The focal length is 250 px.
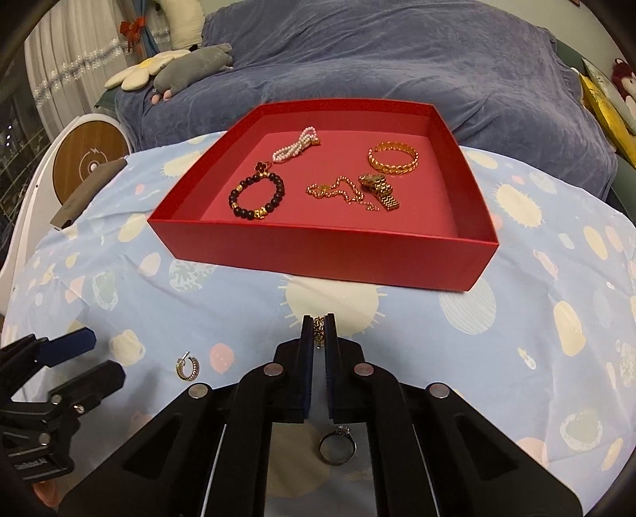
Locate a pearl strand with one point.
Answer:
(296,145)

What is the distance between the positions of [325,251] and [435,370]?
0.097 m

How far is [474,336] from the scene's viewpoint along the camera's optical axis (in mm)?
129

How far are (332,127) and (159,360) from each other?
12.98 inches

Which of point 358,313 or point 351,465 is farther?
point 358,313

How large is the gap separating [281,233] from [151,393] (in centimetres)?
14.5

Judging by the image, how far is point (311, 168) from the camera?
253mm

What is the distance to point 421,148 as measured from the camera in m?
0.259

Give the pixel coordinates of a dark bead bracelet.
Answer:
(256, 197)

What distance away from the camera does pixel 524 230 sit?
174 millimetres

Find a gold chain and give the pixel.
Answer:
[338, 191]

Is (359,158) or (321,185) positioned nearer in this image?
(321,185)

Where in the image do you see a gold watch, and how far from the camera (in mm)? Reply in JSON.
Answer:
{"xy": [380, 191], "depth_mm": 199}

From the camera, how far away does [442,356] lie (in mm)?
126

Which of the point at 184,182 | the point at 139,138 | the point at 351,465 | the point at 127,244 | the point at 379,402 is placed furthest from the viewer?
the point at 139,138

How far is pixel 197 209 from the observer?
0.709ft

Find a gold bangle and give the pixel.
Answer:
(394, 159)

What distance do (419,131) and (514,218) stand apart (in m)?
0.168

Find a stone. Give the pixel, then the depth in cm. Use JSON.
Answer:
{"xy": [337, 444], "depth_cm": 10.2}

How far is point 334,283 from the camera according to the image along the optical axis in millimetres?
164

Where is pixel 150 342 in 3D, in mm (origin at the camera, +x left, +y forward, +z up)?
(127, 146, -63)

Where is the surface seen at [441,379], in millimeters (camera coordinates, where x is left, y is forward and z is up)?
(-72, 117, -71)

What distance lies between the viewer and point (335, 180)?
235mm
